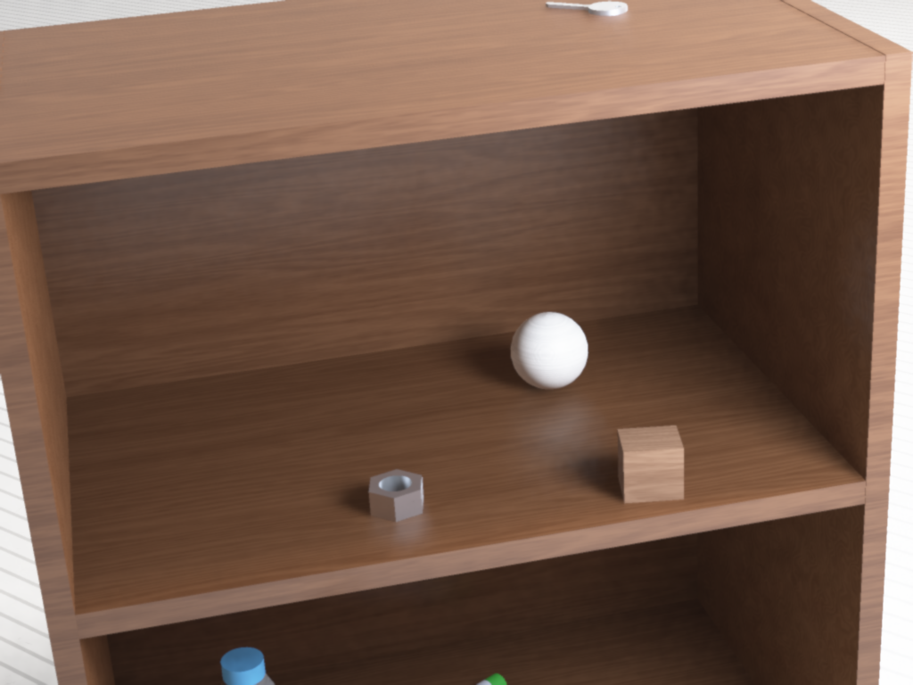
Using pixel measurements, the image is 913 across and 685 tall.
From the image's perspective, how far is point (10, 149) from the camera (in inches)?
34.48

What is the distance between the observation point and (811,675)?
1.193 meters

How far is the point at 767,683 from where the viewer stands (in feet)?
4.224

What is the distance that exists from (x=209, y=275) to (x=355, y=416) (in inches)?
6.06

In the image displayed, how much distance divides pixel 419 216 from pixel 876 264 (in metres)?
0.371

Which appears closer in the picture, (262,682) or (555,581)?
(262,682)

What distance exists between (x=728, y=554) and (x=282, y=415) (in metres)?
0.385

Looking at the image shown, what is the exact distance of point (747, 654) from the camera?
132.3cm

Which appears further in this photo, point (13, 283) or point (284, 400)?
point (284, 400)

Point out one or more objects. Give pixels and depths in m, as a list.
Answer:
- block (651, 464): 1.034 m
- ball (549, 350): 1.165 m

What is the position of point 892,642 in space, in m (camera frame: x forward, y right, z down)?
(1.383, 0.356, 0.245)

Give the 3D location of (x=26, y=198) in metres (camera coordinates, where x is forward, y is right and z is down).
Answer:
(1.091, -0.277, -0.093)

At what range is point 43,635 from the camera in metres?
1.466

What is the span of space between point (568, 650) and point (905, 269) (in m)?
0.931

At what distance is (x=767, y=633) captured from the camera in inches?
50.05

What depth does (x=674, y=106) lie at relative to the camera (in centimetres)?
92.6

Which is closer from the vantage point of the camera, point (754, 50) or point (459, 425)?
point (754, 50)

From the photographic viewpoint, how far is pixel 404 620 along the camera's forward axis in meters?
1.372
